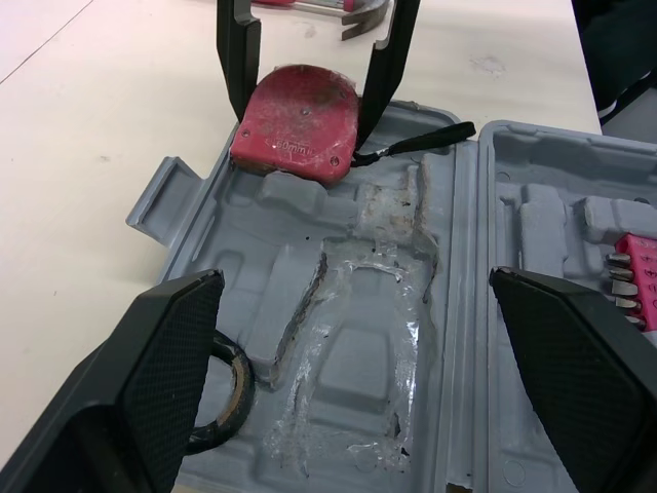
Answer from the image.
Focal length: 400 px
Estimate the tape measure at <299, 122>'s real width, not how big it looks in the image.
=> The tape measure at <299, 122> measures 56 mm across.
